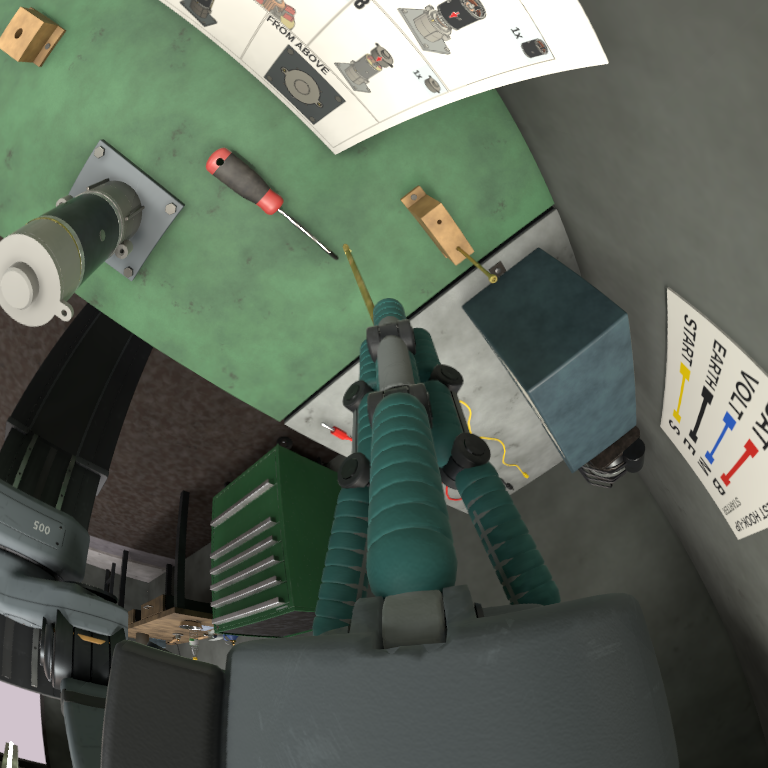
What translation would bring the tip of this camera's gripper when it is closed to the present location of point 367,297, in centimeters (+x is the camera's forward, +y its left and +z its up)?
(2.8, 1.5, 3.2)

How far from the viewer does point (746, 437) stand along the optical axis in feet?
0.849

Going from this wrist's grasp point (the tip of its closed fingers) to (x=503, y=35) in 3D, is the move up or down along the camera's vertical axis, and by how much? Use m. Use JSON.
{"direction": "up", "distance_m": 0.185}

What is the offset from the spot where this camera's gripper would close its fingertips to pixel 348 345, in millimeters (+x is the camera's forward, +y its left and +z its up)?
(347, 59, 38)

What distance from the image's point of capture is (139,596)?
2821 millimetres

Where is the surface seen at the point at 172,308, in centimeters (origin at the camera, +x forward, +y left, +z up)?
(40.4, 28.6, 10.2)

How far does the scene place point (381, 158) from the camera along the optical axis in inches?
13.75

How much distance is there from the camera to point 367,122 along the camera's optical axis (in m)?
0.259

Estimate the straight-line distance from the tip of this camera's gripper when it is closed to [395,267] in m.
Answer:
0.311

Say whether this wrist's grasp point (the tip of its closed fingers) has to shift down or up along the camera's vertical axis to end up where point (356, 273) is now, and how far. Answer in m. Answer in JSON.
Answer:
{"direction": "up", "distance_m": 0.055}

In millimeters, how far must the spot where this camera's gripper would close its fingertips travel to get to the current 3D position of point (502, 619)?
148

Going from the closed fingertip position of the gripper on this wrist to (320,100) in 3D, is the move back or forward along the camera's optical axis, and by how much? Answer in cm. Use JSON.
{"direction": "forward", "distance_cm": 7.8}

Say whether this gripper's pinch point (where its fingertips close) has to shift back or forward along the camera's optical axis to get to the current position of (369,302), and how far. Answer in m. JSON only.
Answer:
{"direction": "forward", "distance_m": 0.024}

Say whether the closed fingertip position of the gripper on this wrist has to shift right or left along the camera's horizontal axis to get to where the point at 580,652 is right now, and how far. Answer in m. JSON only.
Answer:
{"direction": "right", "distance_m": 0.021}

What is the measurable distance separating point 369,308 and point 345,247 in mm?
102

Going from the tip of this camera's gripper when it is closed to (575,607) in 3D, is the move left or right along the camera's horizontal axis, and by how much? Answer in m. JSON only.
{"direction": "right", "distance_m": 0.022}

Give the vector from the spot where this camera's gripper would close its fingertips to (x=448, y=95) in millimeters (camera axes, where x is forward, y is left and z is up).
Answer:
(15, -41, 191)

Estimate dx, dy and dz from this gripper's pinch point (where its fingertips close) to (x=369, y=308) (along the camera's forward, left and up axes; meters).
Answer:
(0.020, 0.014, 0.023)
